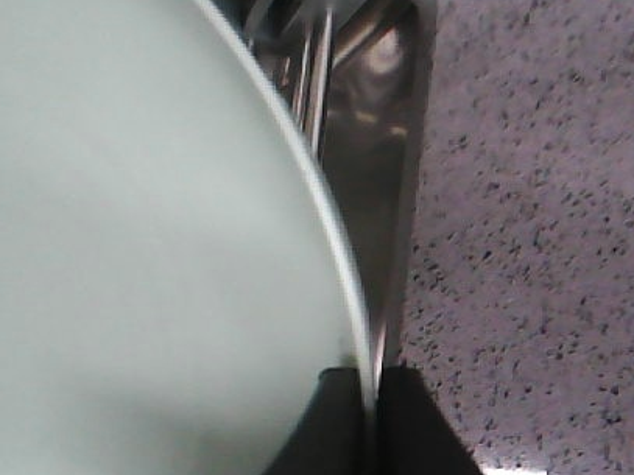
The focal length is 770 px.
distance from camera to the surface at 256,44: 10 inches.
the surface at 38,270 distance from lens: 6 inches.
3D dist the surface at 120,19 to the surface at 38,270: 2 inches.
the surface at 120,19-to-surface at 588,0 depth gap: 4 inches.
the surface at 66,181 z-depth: 6 inches.
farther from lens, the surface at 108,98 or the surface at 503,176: The surface at 503,176.
